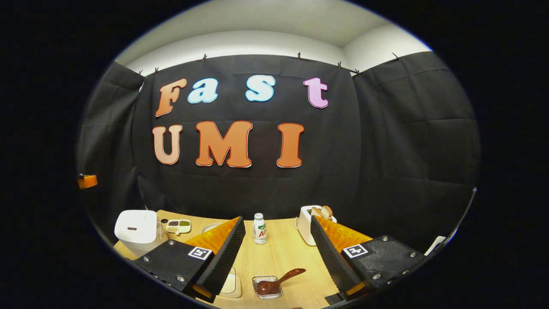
For the small bottle at (259, 228) and point (342, 77), which is farther from the camera? Answer in a sentence. Of the small bottle at (259, 228) and point (342, 77), the more remote from the camera is point (342, 77).
How much distance separates the camera from the pale woodgrain worktop at (279, 252)? Answer in a sentence. From the look of it, the pale woodgrain worktop at (279, 252) is 17.5 inches from the camera.
The small bottle at (259, 228) from the pale woodgrain worktop at (279, 252), distance? Answer in a sentence. A straight line from the small bottle at (259, 228) to the pale woodgrain worktop at (279, 252) would be 6.0 inches long.
From where this photo was taken, how far away is point (210, 159)? Answer in a sentence. Along the camera's viewing axis, point (210, 159) is 29.9 inches out.
What's the as-the-crow-flies distance from point (292, 196) to point (212, 73)? Answer in a sentence. The estimated distance from point (212, 73) to point (292, 196) is 43.8 inches.
What's the depth of point (254, 104) in this frame? Answer in a sentence. The distance between the lens and point (254, 104) is 30.3 inches.
How far is point (342, 77) to point (307, 152)? Tell me briefly. Straight-line distance, point (342, 77) to point (307, 152): 32.4 inches.
Give me the depth of point (292, 196). Answer in a sentence. Point (292, 196) appears at a camera distance of 32.6 inches.
